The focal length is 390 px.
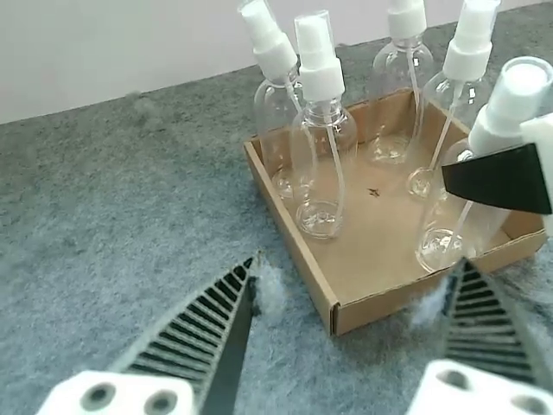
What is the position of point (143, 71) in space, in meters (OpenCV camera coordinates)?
(-0.140, -0.144, 0.417)

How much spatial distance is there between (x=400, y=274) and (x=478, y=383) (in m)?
0.19

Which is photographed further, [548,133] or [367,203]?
[367,203]

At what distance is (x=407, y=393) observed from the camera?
0.21m

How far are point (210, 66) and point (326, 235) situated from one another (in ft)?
0.83

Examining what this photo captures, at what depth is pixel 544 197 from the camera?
0.419 feet

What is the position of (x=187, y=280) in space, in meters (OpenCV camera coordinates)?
(-0.061, 0.051, 0.270)

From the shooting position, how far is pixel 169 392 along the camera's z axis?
76 millimetres

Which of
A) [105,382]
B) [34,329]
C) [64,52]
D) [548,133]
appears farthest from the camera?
[64,52]

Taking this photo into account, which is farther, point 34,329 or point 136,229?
point 136,229

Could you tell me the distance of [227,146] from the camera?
1.183 ft

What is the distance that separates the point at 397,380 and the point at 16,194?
0.34m

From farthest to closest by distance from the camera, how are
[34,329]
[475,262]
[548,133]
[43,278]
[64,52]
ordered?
[64,52] > [43,278] > [34,329] > [475,262] > [548,133]

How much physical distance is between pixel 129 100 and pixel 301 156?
0.872 ft

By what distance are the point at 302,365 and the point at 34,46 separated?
37.9 cm

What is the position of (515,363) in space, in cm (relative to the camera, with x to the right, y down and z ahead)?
(4.9, 3.2, 8.0)

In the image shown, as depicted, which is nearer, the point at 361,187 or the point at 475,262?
the point at 475,262

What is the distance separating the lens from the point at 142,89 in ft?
1.41

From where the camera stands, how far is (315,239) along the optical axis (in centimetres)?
28.2

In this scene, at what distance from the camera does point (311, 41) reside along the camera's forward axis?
0.640 feet

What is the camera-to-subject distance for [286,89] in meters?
0.25

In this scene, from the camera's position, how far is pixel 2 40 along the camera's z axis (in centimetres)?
36.4

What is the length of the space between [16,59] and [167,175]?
0.20 m
